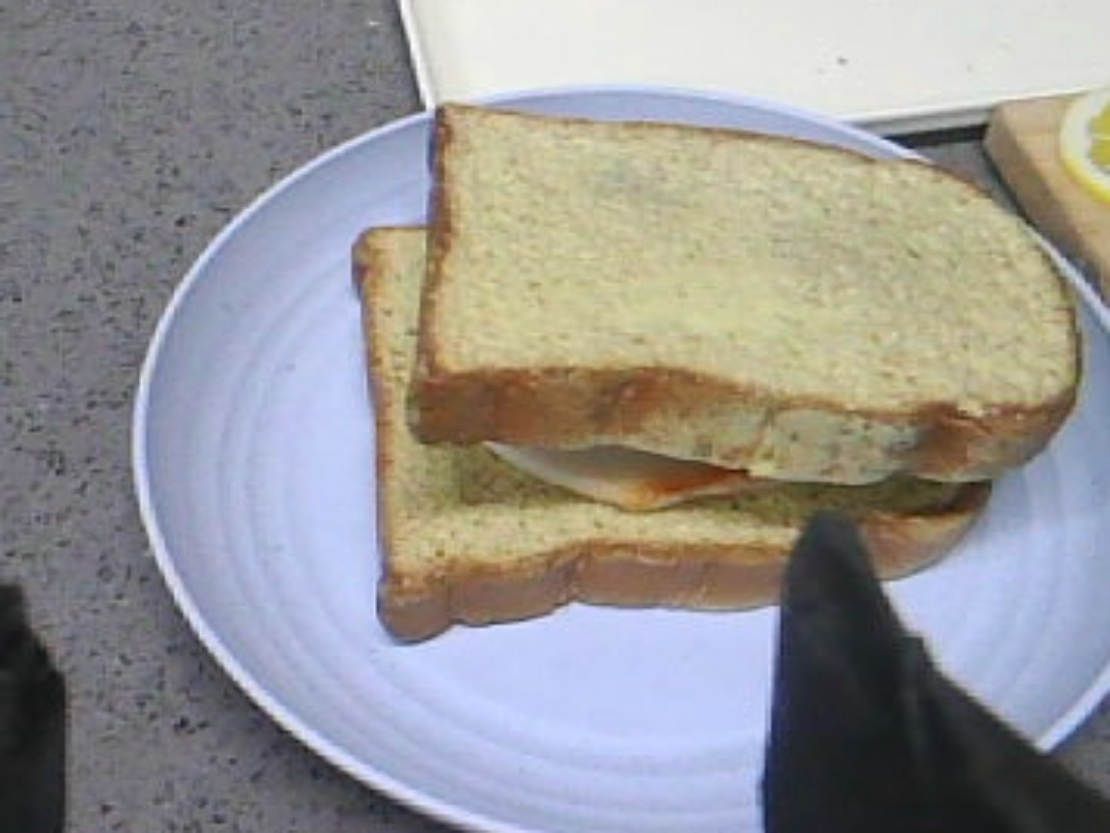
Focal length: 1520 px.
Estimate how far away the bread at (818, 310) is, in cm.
32.1
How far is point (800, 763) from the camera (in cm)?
11.0
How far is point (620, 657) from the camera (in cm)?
32.5
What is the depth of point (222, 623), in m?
0.302
